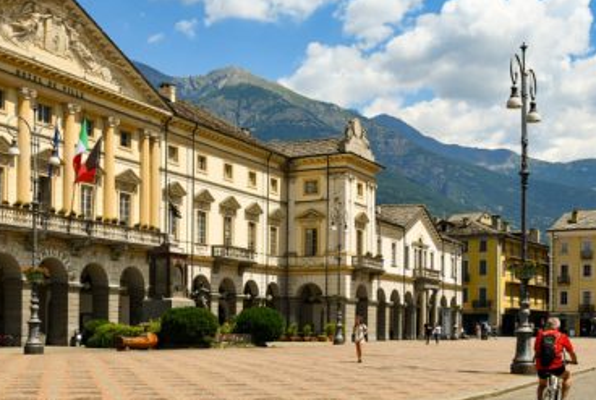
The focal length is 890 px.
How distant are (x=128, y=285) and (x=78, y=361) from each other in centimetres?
2447

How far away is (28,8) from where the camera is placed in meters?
45.7

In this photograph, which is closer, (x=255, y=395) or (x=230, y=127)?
(x=255, y=395)

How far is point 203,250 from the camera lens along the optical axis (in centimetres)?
6011

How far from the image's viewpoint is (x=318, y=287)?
68744 millimetres

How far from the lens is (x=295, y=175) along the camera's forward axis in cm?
7119

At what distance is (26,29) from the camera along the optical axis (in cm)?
4529

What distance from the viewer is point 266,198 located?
2698 inches

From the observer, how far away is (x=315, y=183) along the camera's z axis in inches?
2767

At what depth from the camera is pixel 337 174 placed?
69.4 m

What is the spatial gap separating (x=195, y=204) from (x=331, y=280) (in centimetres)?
1375

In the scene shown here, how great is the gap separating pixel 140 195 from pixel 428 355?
69.6 ft

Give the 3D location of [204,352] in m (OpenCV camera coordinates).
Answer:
(-3.90, 6.37, 36.78)

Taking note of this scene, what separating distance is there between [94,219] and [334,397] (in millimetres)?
32863

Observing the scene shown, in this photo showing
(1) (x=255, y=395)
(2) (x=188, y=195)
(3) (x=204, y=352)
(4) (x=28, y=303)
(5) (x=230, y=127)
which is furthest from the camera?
(5) (x=230, y=127)

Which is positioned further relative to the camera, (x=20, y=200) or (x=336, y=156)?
(x=336, y=156)

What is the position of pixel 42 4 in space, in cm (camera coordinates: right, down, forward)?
(-1327, -1017, 4665)

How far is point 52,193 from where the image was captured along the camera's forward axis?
1844 inches

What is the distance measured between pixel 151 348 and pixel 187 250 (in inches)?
780

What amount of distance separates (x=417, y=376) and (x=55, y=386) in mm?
11228

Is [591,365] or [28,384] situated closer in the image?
[28,384]

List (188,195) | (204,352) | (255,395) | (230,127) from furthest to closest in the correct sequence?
(230,127), (188,195), (204,352), (255,395)

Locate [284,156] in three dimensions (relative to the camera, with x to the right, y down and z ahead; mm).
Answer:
(-1090, -3440, 70330)
